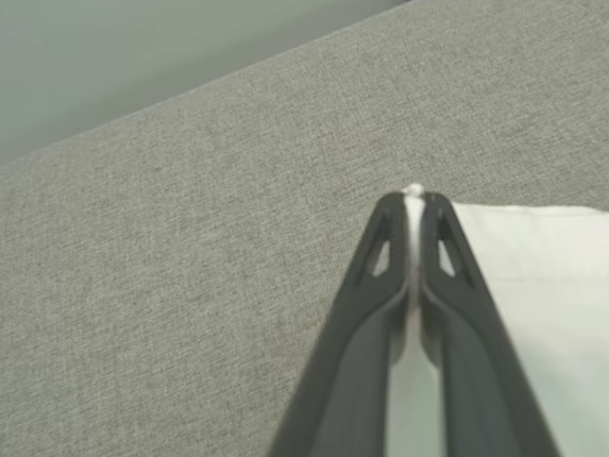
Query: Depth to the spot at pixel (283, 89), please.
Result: 254 mm
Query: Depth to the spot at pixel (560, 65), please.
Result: 212 mm
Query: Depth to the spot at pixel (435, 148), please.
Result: 211 mm
